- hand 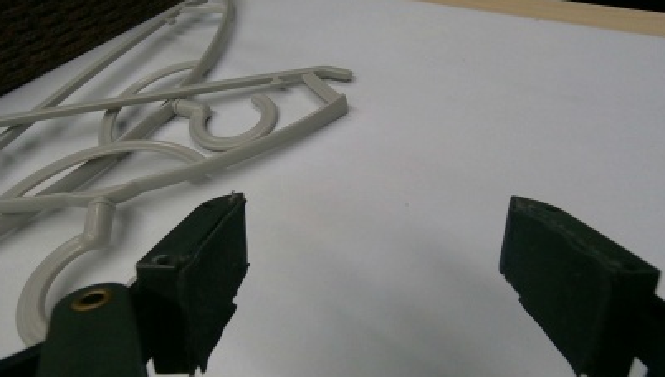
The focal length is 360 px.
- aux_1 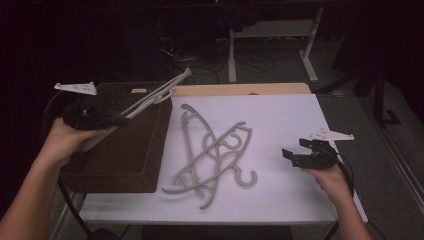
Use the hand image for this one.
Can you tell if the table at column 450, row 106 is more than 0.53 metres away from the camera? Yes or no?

no

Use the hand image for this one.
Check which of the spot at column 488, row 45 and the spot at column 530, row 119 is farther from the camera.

spot at column 488, row 45

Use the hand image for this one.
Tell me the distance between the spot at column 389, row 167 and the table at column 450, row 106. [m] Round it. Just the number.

0.07

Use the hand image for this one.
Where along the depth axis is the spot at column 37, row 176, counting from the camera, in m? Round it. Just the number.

0.24

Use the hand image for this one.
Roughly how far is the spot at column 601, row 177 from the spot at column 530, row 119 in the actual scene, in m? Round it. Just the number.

0.06

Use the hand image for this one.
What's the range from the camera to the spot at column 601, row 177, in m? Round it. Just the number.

0.20

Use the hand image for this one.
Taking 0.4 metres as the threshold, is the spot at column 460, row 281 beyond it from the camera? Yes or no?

no

